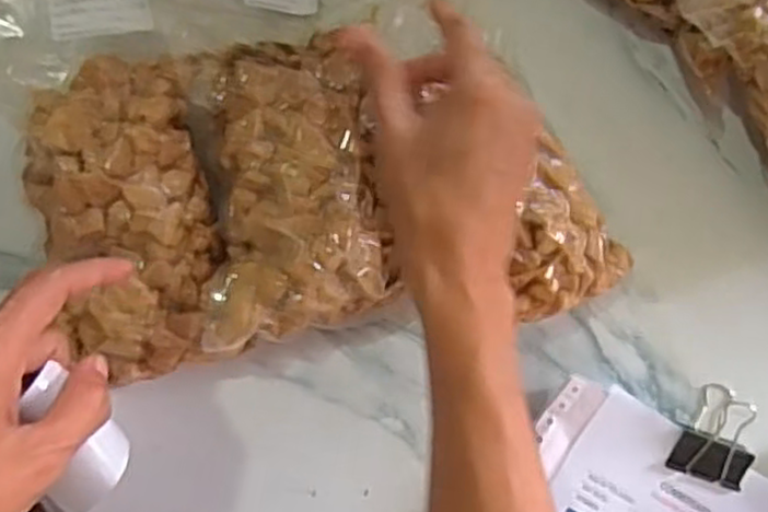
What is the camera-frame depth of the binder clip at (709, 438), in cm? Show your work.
Opposite edges: (728, 387), (685, 475)
Actual span across the line of sight: about 6.1 cm
Span in the image = sqrt((728 - 685)^2 + (475 - 387)^2) = 98 px
Focal length: about 800 px
Distance from the camera = focal length * actual span / span in the image = 800 * 6.1 / 98 = 49.8 cm
